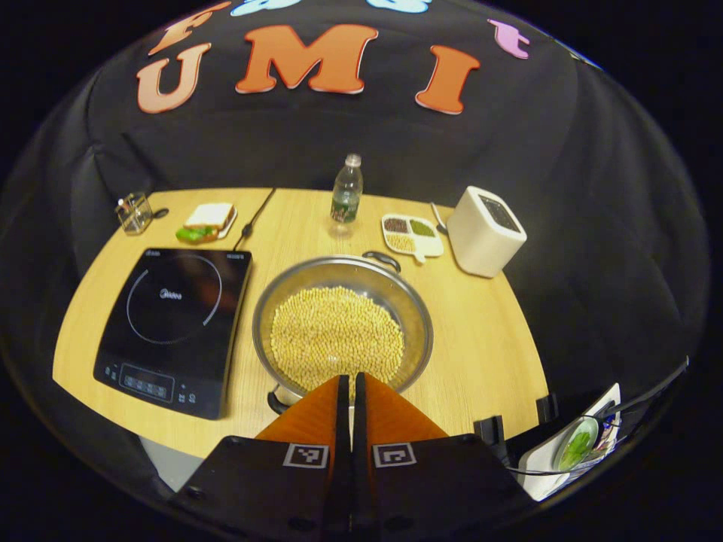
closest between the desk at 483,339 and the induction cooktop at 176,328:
the induction cooktop
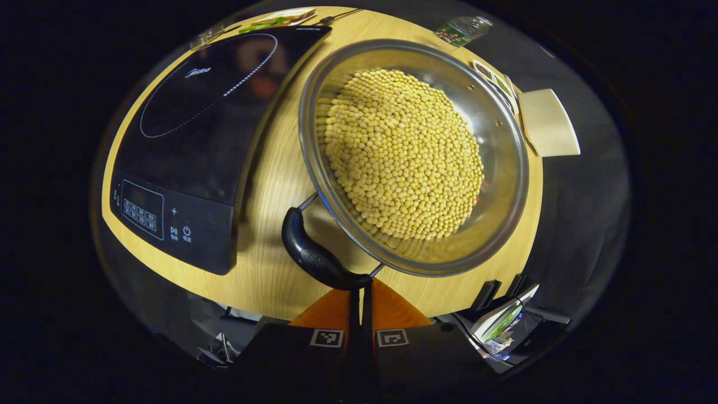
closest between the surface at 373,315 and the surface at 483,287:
the surface at 373,315
